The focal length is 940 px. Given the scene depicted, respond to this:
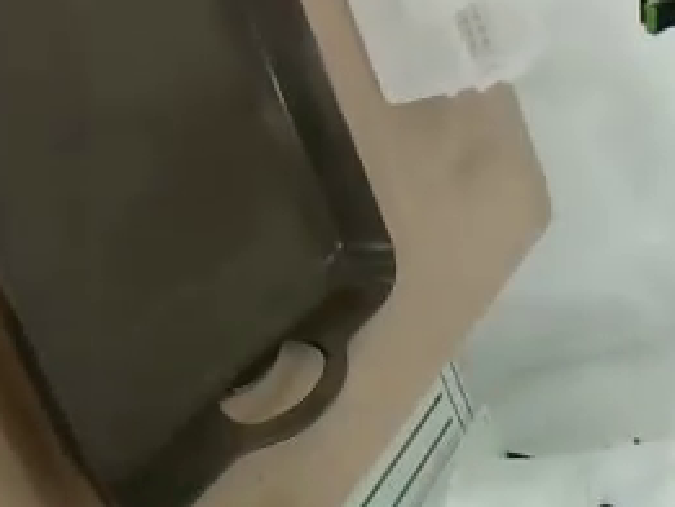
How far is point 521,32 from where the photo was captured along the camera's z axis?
2.541 ft

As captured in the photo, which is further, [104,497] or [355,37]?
[355,37]

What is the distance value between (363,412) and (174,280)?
170 millimetres

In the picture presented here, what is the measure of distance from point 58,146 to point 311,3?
276 mm

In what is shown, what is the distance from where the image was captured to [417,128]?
72.1 centimetres

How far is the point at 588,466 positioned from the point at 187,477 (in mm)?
600

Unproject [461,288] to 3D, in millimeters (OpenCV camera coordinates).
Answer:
(95, 27, 716)

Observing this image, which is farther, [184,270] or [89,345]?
[184,270]

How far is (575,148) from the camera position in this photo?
4.307 feet

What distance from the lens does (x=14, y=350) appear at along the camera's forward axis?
13.84 inches

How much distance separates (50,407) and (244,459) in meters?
0.13

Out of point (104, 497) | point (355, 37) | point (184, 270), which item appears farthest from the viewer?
point (355, 37)

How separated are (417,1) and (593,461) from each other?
0.50 meters

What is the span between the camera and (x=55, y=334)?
1.204 ft

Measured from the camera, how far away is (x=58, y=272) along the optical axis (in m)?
0.38

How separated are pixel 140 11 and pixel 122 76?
0.04 meters

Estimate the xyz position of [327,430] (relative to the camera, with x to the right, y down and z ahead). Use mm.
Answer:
(-7, 99, 521)

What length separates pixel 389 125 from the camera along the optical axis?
2.218 feet

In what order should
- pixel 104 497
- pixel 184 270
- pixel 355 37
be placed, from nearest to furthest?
1. pixel 104 497
2. pixel 184 270
3. pixel 355 37

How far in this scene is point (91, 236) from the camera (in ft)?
1.31

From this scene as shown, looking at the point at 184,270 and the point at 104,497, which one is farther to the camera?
the point at 184,270

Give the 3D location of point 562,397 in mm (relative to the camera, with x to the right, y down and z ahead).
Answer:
(367, 238, 1503)

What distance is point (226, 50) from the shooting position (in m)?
0.52
